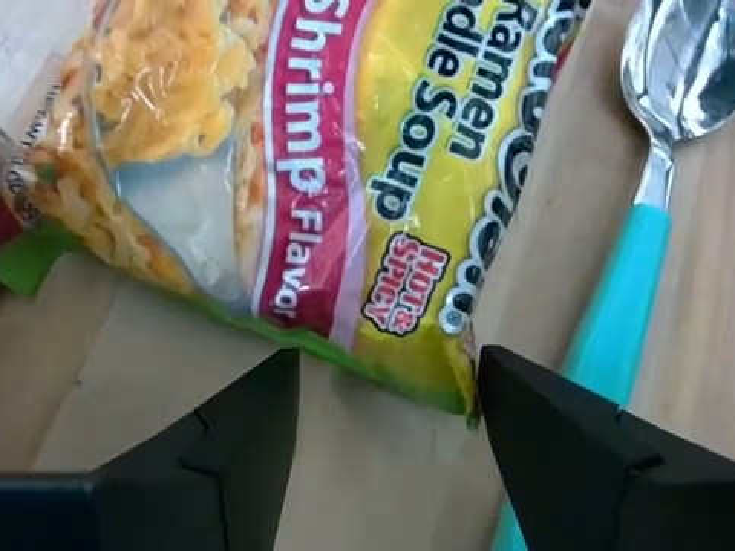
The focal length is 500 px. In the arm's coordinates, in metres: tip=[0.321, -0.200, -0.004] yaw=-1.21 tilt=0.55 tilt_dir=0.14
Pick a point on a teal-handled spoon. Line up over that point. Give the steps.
Teal-handled spoon: at (648, 230)
Where the gripper would land: (391, 366)
Gap right in the image ≈ 0.066 m
Gap up in the image ≈ 0.034 m
Image right, in the arm's axes = (cos(yaw), sin(yaw)) = (cos(-1.21), sin(-1.21)) = (0.353, -0.936)
Image up, in the arm's axes = (-sin(yaw), cos(yaw)) = (0.936, 0.353)
Move = gap right × image right + gap up × image up = 0.066 × (0.353, -0.936) + 0.034 × (0.936, 0.353) = (0.055, -0.050) m
Target = tip + move = (0.321, -0.200) + (0.055, -0.050) = (0.376, -0.250) m
Length of the move = √(0.055² + (-0.050)²) = 0.074 m
Already lined up (within 0.02 m)? 0.074 ≥ 0.02, so no
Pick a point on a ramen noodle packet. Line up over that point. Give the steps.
Ramen noodle packet: at (313, 170)
Where the gripper would land: (391, 366)
Gap right in the image ≈ -0.019 m
Gap up in the image ≈ 0.036 m
Image right, in the arm's axes = (cos(yaw), sin(yaw)) = (cos(-1.21), sin(-1.21)) = (0.353, -0.936)
Image up, in the arm's axes = (-sin(yaw), cos(yaw)) = (0.936, 0.353)
Move = gap right × image right + gap up × image up = -0.019 × (0.353, -0.936) + 0.036 × (0.936, 0.353) = (0.027, 0.030) m
Target = tip + move = (0.321, -0.200) + (0.027, 0.030) = (0.348, -0.170) m
Length of the move = √(0.027² + 0.030²) = 0.040 m
Already lined up (within 0.02 m)? 0.040 ≥ 0.02, so no
